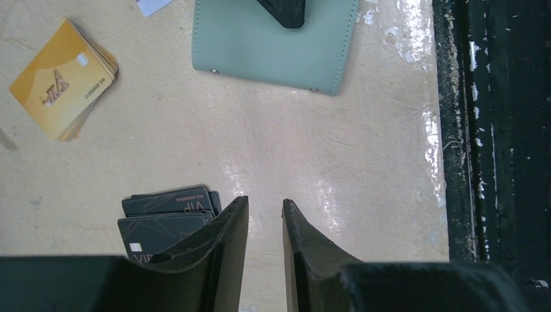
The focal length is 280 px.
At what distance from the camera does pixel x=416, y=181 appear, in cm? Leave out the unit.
20.7

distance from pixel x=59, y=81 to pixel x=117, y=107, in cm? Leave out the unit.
4.8

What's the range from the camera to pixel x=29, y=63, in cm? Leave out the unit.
23.3

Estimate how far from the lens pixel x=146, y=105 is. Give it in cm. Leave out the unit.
22.6

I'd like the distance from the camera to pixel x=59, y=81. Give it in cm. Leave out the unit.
22.2

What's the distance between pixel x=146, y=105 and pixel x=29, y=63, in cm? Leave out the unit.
10.9

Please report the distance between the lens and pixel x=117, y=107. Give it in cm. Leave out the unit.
23.0

